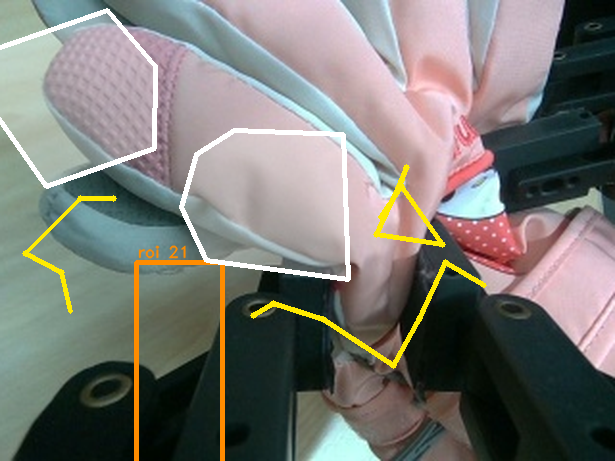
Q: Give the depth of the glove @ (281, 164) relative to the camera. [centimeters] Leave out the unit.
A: 7.5
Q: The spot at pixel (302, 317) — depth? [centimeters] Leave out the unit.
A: 8.3
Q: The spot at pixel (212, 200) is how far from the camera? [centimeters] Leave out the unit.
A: 7.5
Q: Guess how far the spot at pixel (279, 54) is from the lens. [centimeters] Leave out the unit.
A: 7.2
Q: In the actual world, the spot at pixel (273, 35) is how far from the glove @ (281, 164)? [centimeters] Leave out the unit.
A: 2.2
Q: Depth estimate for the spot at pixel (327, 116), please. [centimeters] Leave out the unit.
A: 7.8
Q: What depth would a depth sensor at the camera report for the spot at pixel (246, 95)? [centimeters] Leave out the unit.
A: 7.2
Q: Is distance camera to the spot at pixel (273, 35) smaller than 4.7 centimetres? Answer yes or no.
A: no
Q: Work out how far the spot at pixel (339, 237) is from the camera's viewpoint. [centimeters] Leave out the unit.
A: 8.0
